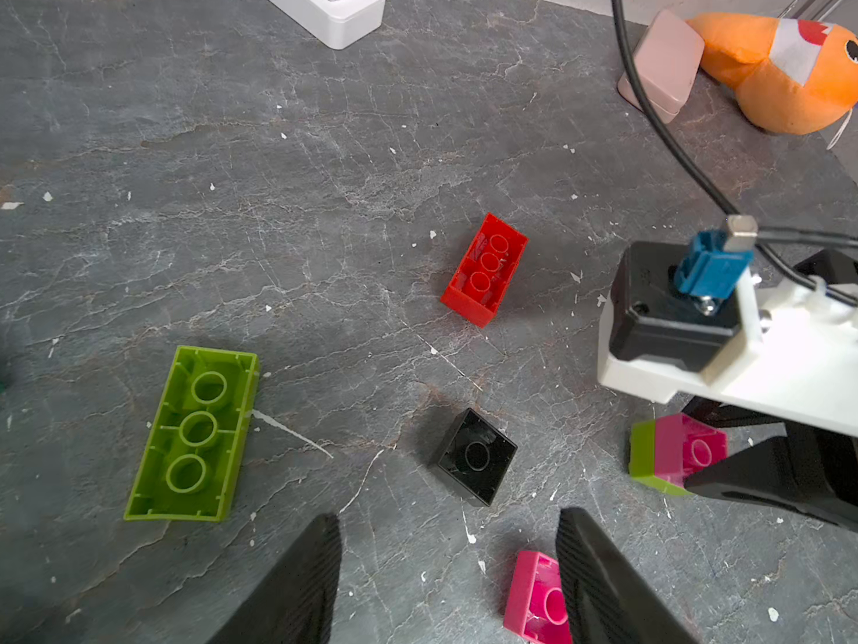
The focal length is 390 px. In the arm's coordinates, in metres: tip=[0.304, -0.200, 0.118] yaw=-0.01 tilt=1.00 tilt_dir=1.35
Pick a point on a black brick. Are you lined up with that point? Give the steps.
Black brick: at (474, 455)
Going straight down, the gripper lands at: (381, 540)
Error right in the picture ≈ 0.041 m
Error up in the picture ≈ 0.035 m
Picture right, in the arm's axes = (cos(yaw), sin(yaw)) = (cos(-0.01), sin(-0.01)) = (1.000, -0.010)
Picture up, in the arm's axes = (-sin(yaw), cos(yaw)) = (0.010, 1.000)
Move = error right × picture right + error up × picture up = 0.041 × (1.000, -0.010) + 0.035 × (0.010, 1.000) = (0.041, 0.035) m
New position = tip + move = (0.304, -0.200) + (0.041, 0.035) = (0.345, -0.165) m
Distance to move = √(0.041² + 0.035²) = 0.054 m
Lined up (within 0.02 m)? 0.054 ≥ 0.02, so no
